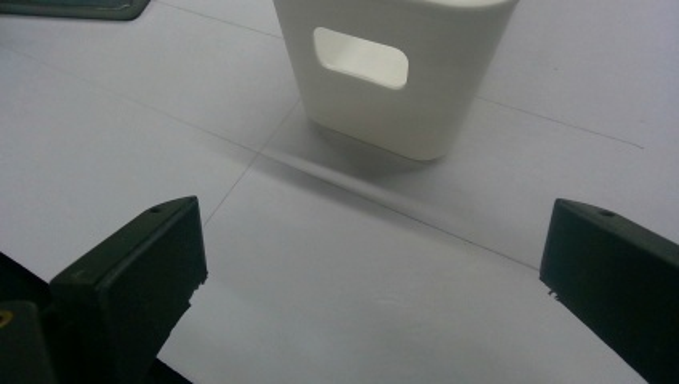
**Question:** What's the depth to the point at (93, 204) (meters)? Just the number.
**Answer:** 0.191

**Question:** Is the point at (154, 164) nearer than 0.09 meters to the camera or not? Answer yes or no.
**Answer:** No.

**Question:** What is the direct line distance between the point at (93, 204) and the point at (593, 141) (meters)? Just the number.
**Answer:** 0.283

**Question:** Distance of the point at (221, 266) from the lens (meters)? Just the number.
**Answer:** 0.170

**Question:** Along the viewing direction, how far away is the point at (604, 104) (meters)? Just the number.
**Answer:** 0.209

